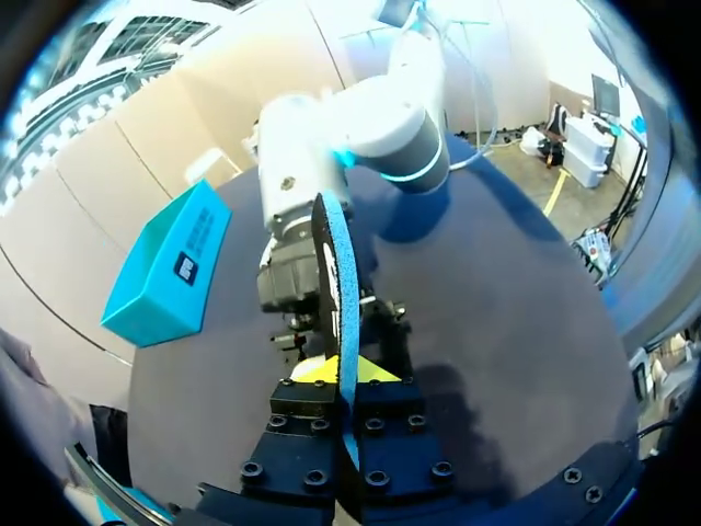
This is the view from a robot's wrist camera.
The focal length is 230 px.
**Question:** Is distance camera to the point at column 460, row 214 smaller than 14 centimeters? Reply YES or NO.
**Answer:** NO

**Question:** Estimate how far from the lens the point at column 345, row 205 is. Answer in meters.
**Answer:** about 0.216 meters

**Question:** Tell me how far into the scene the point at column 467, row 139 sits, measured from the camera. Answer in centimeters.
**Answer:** about 173.3 centimeters

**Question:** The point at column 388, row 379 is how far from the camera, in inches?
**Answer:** about 3.6 inches

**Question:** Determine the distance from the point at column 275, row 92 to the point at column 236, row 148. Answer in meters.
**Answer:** about 0.724 meters

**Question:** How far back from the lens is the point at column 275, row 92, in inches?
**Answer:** about 60.3 inches

